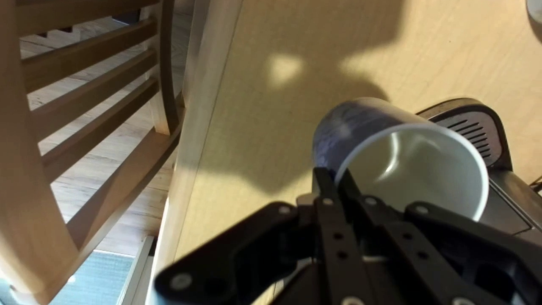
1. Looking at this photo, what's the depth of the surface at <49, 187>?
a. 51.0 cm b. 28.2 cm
b
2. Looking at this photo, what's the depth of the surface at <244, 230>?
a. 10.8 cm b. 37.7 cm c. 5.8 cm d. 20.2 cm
a
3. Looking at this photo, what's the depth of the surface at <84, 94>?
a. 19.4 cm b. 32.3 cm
b
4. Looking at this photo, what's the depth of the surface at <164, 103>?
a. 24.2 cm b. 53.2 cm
b
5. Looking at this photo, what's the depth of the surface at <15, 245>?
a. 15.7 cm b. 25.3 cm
b
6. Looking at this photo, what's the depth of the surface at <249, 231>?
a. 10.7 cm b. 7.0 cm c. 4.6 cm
a
